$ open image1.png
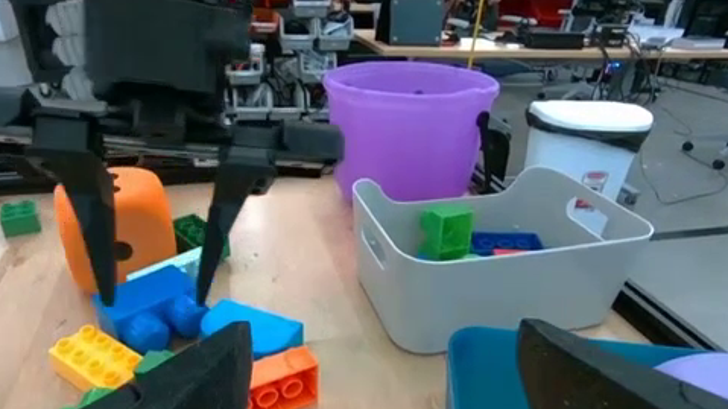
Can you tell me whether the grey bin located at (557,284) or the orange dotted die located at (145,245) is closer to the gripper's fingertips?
The grey bin.

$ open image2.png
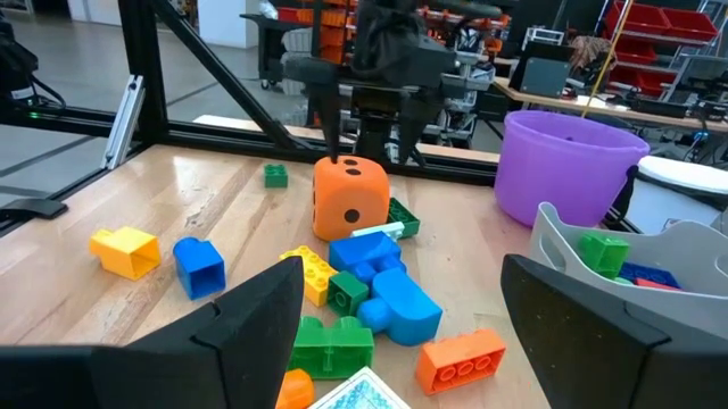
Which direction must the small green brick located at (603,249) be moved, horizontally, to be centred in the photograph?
Left.

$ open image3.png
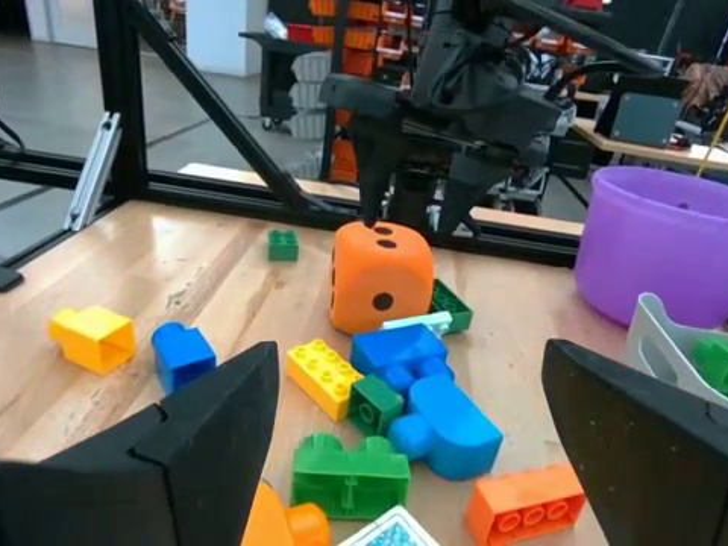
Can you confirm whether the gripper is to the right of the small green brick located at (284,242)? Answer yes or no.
Yes.

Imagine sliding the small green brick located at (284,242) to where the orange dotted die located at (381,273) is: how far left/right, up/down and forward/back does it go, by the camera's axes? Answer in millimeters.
Right 99 millimeters, then down 35 millimeters, then back 137 millimeters.

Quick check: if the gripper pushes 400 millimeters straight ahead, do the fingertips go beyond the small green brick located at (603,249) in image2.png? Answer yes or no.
Yes.

